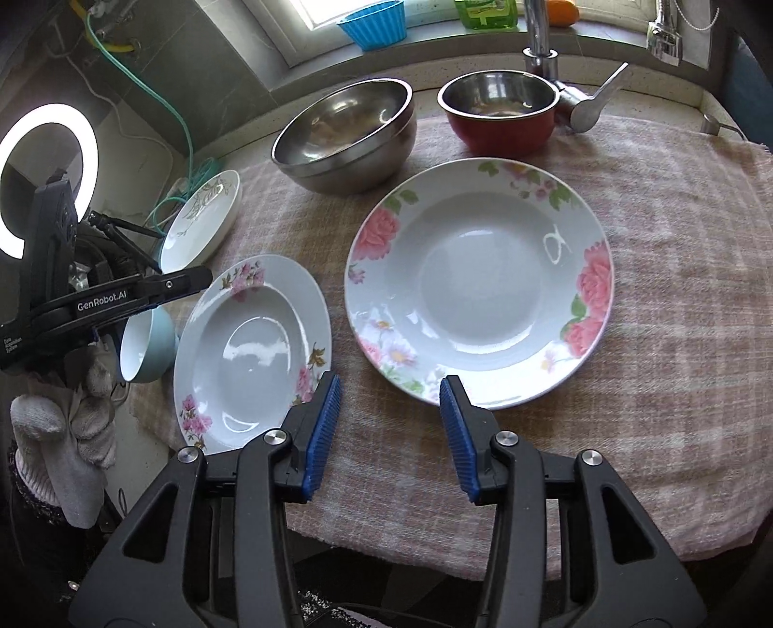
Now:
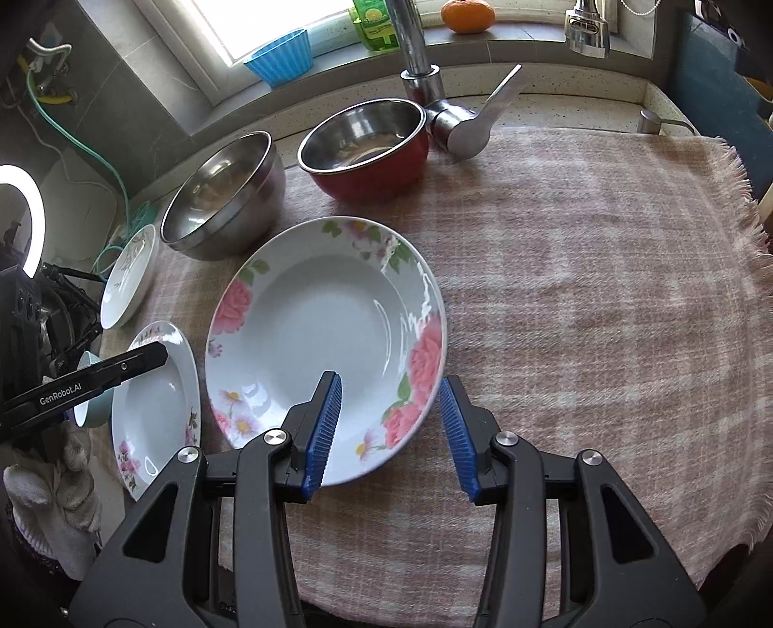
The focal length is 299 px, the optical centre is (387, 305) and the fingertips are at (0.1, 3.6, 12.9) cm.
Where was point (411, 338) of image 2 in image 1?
[573, 267]
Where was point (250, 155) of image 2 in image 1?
[372, 101]
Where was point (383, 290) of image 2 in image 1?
[540, 226]
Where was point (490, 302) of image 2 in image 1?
[621, 248]
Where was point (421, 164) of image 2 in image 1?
[551, 130]
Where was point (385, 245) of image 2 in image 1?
[545, 187]
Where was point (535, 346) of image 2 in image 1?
[655, 286]
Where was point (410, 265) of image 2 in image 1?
[570, 204]
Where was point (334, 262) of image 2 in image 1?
[488, 199]
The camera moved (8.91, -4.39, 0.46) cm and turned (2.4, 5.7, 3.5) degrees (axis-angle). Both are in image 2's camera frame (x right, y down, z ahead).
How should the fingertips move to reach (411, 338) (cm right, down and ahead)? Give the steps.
In image 1: (573, 267)
Lens distortion: too large to triangulate
Depth by eye ~ 17.0 cm
Right of the camera = (x - centre x) * depth / focal length = (411 - 387) * 17.0 / 299 = 1.4 cm
Down from the camera = (y - centre y) * depth / focal length = (338 - 305) * 17.0 / 299 = 1.9 cm
From the fingertips = (right, down, depth) - fingertips = (1.4, 1.9, 17.0) - (0.1, 3.6, 12.9) = (1.3, -1.7, 4.1) cm
Between the fingers? no
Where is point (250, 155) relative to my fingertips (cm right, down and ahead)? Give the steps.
In image 1: (372, 101)
Lens distortion: too large to triangulate
Depth by eye ~ 25.5 cm
Right of the camera ~ -14.1 cm
Down from the camera ~ -15.4 cm
From the fingertips = (right, down, depth) - fingertips = (-14.1, -15.4, 25.5) - (0.1, 3.6, 12.9) = (-14.2, -19.0, 12.6) cm
Between the fingers? no
